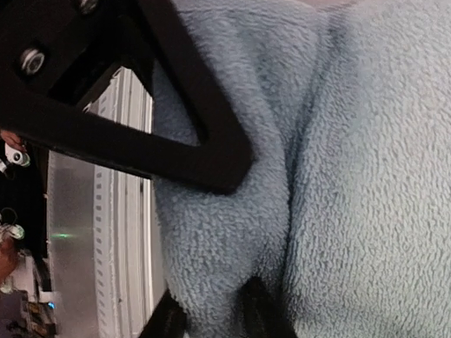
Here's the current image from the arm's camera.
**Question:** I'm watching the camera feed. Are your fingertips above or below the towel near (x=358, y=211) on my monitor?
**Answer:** Below

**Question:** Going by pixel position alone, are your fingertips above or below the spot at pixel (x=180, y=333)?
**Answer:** Above

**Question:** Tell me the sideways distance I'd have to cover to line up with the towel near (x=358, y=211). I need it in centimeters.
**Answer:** Right by 3.8 cm

